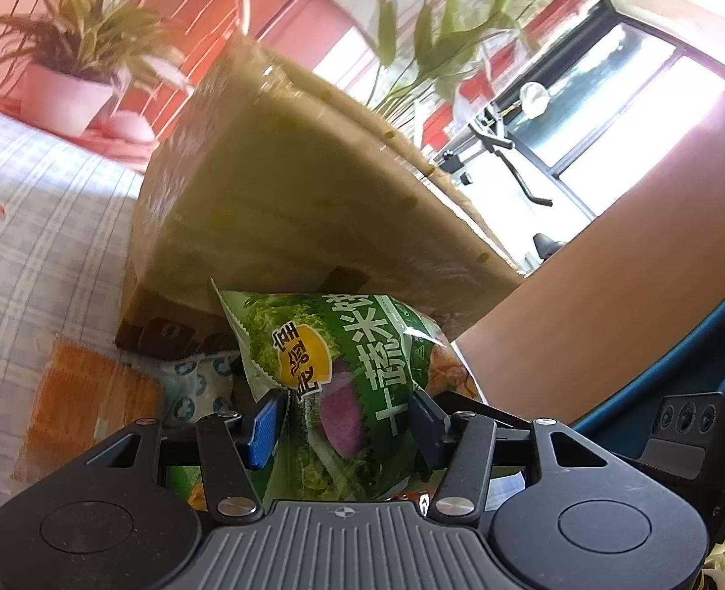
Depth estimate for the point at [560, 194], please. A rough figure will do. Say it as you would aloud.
one thousand three hundred sixteen millimetres

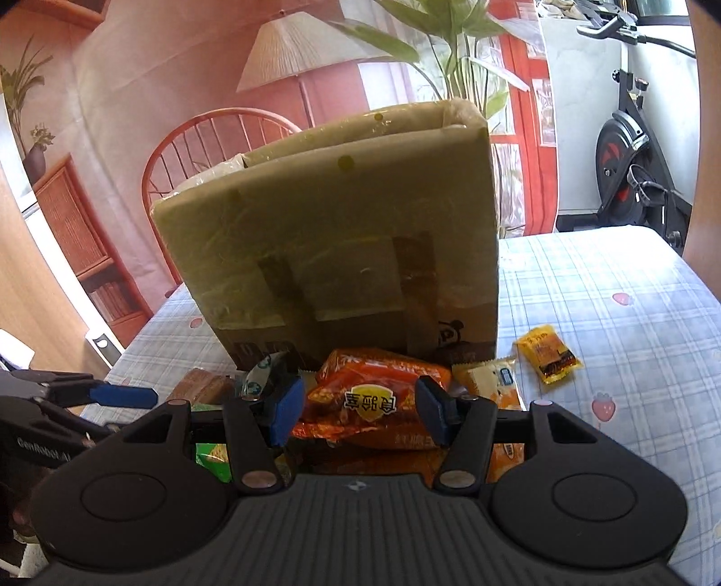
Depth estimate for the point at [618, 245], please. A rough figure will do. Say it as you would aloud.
three hundred eighty-eight millimetres

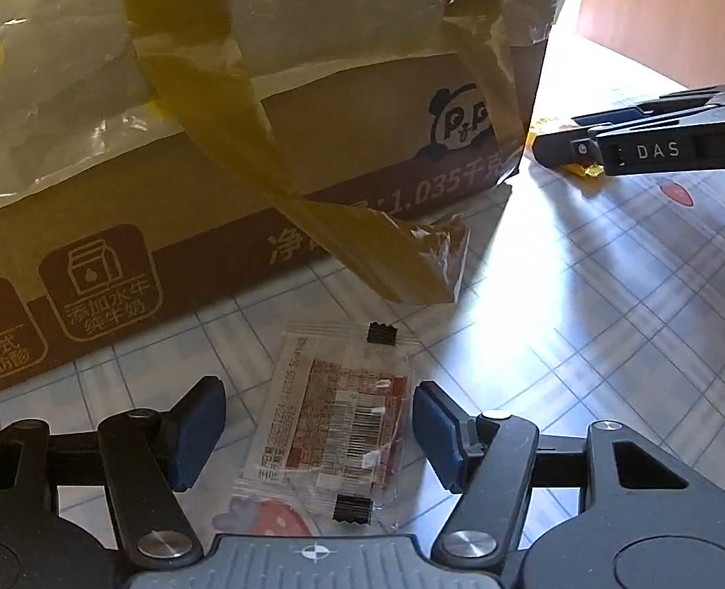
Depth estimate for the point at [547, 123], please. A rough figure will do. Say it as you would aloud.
two hundred ninety-four millimetres

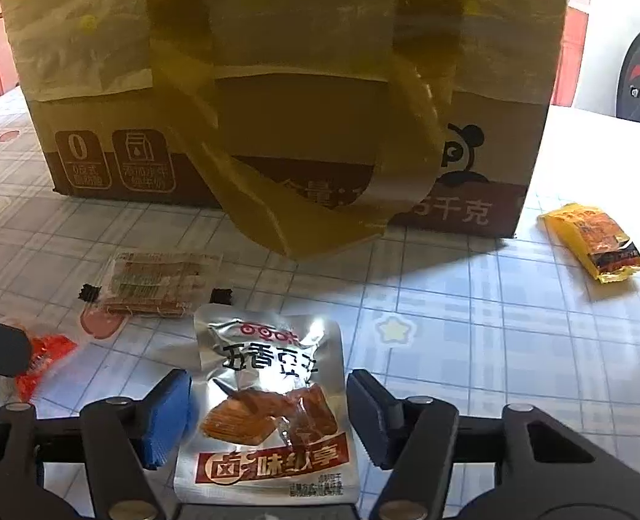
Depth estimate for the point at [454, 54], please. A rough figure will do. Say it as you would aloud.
one hundred seventy-seven millimetres

